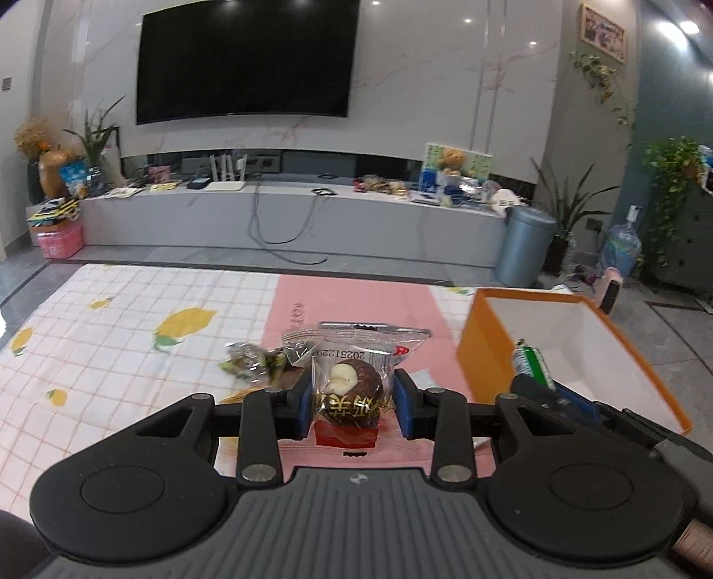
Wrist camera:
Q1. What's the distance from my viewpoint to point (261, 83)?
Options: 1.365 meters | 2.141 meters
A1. 1.365 meters

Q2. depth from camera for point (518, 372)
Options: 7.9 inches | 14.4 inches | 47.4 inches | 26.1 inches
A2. 7.9 inches

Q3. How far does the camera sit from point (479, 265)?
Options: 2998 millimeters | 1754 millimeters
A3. 1754 millimeters

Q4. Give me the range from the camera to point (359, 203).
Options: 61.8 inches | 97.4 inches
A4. 61.8 inches

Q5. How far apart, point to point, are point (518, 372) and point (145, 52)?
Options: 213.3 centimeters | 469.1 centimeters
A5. 213.3 centimeters

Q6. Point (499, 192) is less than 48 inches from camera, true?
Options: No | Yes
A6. No

